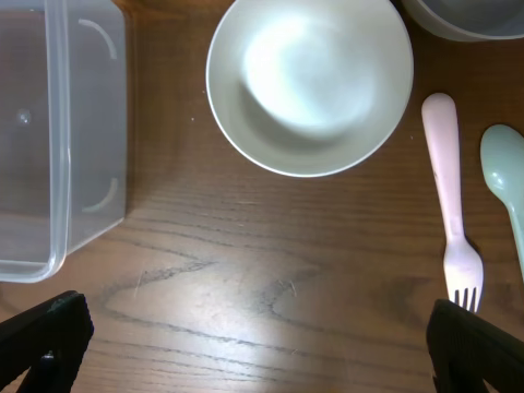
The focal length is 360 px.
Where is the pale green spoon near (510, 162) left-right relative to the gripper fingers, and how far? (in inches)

Right by 6.7 in.

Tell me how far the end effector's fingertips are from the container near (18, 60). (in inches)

About 11.3 in.

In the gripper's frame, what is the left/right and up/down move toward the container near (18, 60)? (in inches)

Left by 7.2 in / up by 2.1 in.

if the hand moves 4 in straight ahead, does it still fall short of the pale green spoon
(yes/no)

Yes.

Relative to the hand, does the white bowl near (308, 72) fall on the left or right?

Right.

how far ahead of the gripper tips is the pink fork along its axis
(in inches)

About 5.2 in.

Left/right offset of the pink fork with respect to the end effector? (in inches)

Right by 5.9 in.

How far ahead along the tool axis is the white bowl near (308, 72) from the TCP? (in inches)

About 7.4 in.

